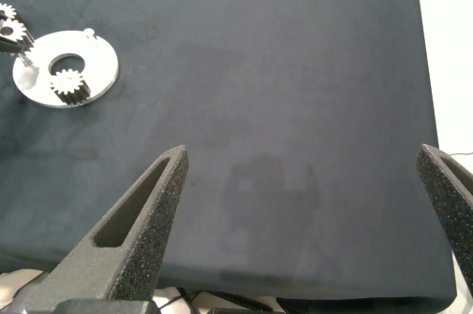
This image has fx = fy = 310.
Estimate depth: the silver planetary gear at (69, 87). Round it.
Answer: 40 centimeters
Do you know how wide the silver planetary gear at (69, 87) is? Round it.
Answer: 4 centimeters
